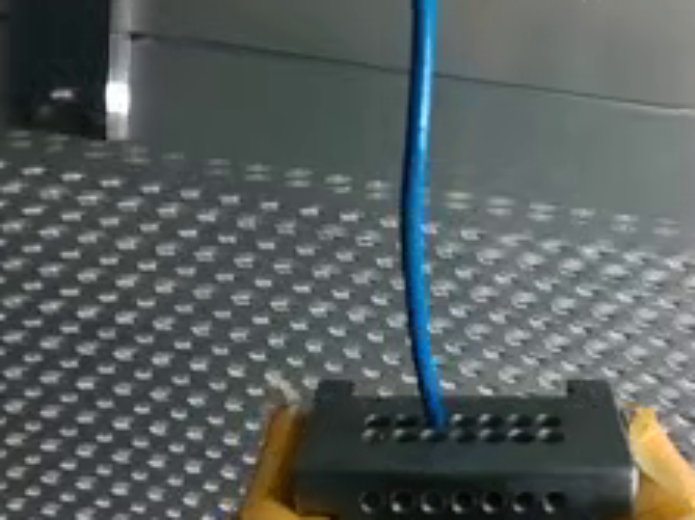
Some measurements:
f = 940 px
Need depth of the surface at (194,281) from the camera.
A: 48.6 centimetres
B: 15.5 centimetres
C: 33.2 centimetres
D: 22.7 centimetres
A
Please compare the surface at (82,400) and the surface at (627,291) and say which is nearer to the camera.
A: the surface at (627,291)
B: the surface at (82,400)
A
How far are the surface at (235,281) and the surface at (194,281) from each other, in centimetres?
2.1 centimetres.
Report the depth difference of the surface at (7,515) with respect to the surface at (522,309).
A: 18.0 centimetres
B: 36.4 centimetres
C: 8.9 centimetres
C
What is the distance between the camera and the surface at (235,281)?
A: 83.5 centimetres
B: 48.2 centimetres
B
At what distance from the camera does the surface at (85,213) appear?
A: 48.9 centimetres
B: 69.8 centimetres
A
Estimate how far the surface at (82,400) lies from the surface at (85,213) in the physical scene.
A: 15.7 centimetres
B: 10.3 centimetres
B
